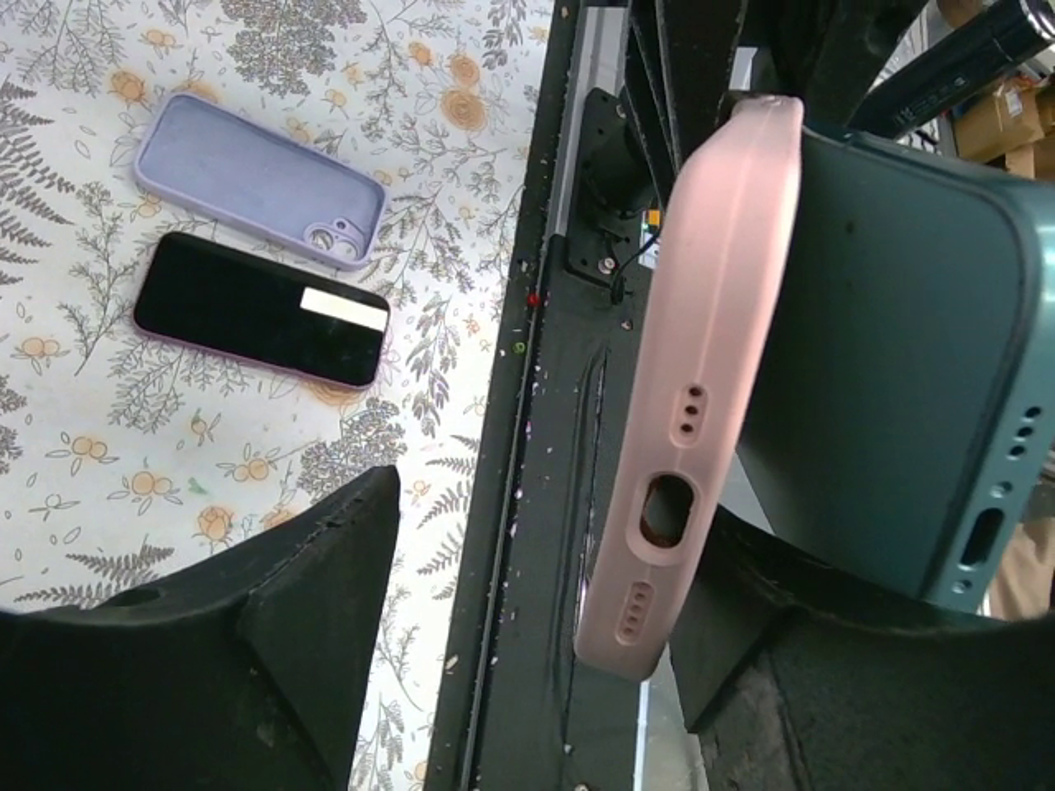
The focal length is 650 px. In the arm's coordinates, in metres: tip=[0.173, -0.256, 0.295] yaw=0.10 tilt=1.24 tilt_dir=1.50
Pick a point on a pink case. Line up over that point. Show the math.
Pink case: pixel (731, 213)
Going straight down, the gripper lands at: (521, 484)
Gap right in the picture: about -0.018 m, after correcting for the viewing angle (in raw pixels, the point is right of the landing spot)
Gap up in the picture: about 0.013 m
Picture right, in the arm's axes = (cos(yaw), sin(yaw)) = (cos(0.10), sin(0.10)) = (0.995, 0.100)
Picture up, in the arm's axes = (-sin(yaw), cos(yaw)) = (-0.100, 0.995)
Move = gap right * picture right + gap up * picture up = -0.018 * (0.995, 0.100) + 0.013 * (-0.100, 0.995) = (-0.019, 0.011) m
Target = tip + move = (0.173, -0.256) + (-0.019, 0.011) = (0.154, -0.245) m
Length of the move = sqrt((-0.019)^2 + 0.011^2) = 0.022 m
Lined up before the move (within 0.02 m)? 0.022 >= 0.02, so no
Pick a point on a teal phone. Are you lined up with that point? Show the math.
Teal phone: pixel (899, 429)
Going straight down, the gripper lands at: (521, 484)
Gap right in the picture: about 0.010 m
Gap up in the picture: about -0.007 m, after correcting for the viewing angle (in raw pixels, the point is above the landing spot)
Picture right, in the arm's axes = (cos(yaw), sin(yaw)) = (cos(0.10), sin(0.10)) = (0.995, 0.100)
Picture up, in the arm's axes = (-sin(yaw), cos(yaw)) = (-0.100, 0.995)
Move = gap right * picture right + gap up * picture up = 0.010 * (0.995, 0.100) + (-0.007) * (-0.100, 0.995) = (0.011, -0.006) m
Target = tip + move = (0.173, -0.256) + (0.011, -0.006) = (0.184, -0.262) m
Length of the move = sqrt(0.011^2 + (-0.006)^2) = 0.013 m
Lined up (within 0.02 m)? 0.013 < 0.02, so yes
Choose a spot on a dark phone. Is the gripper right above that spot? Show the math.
Dark phone: pixel (225, 300)
Going straight down, the gripper lands at: (521, 484)
Gap right in the picture: about -0.074 m
Gap up in the picture: about 0.156 m
Picture right, in the arm's axes = (cos(yaw), sin(yaw)) = (cos(0.10), sin(0.10)) = (0.995, 0.100)
Picture up, in the arm's axes = (-sin(yaw), cos(yaw)) = (-0.100, 0.995)
Move = gap right * picture right + gap up * picture up = -0.074 * (0.995, 0.100) + 0.156 * (-0.100, 0.995) = (-0.089, 0.148) m
Target = tip + move = (0.173, -0.256) + (-0.089, 0.148) = (0.084, -0.108) m
Length of the move = sqrt((-0.089)^2 + 0.148^2) = 0.173 m
Lined up (within 0.02 m)? 0.173 >= 0.02, so no
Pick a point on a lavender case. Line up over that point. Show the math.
Lavender case: pixel (203, 157)
Going straight down, the gripper lands at: (521, 484)
Gap right in the picture: about -0.102 m
Gap up in the picture: about 0.254 m
Picture right, in the arm's axes = (cos(yaw), sin(yaw)) = (cos(0.10), sin(0.10)) = (0.995, 0.100)
Picture up, in the arm's axes = (-sin(yaw), cos(yaw)) = (-0.100, 0.995)
Move = gap right * picture right + gap up * picture up = -0.102 * (0.995, 0.100) + 0.254 * (-0.100, 0.995) = (-0.127, 0.243) m
Target = tip + move = (0.173, -0.256) + (-0.127, 0.243) = (0.046, -0.013) m
Length of the move = sqrt((-0.127)^2 + 0.243^2) = 0.274 m
Lined up before the move (within 0.02 m)? 0.274 >= 0.02, so no
